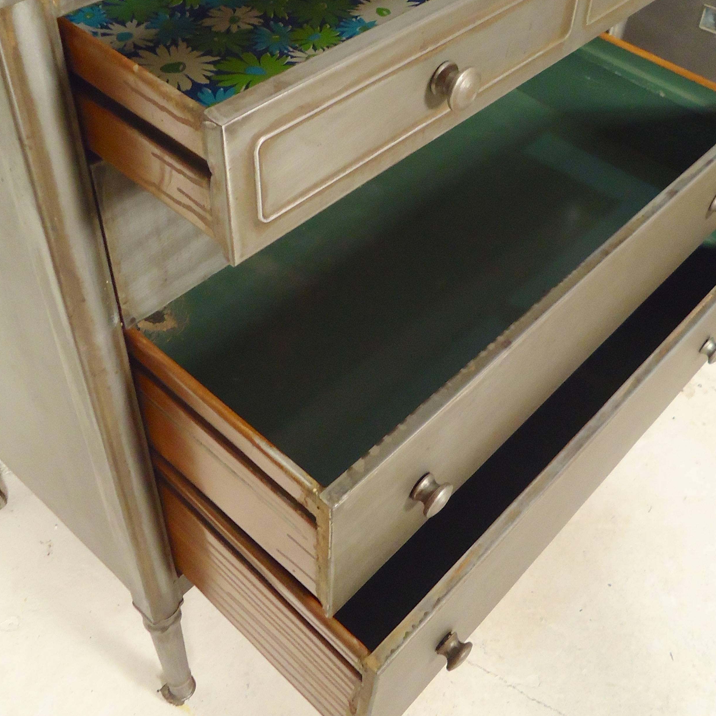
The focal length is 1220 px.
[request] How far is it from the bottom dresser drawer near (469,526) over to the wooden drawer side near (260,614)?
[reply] 0.26 m
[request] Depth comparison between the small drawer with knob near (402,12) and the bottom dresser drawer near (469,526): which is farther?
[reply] the bottom dresser drawer
